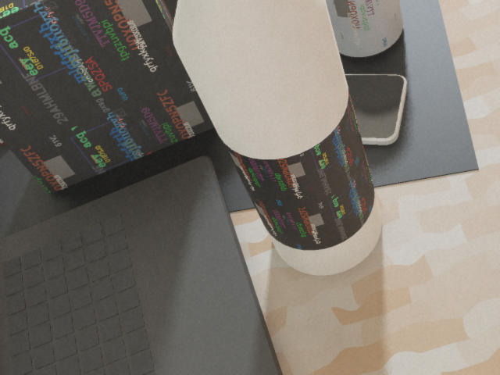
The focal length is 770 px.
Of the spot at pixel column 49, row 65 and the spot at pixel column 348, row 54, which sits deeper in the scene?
The spot at pixel column 348, row 54
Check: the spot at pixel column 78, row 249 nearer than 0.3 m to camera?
No
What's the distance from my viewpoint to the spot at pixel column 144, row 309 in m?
0.605 m
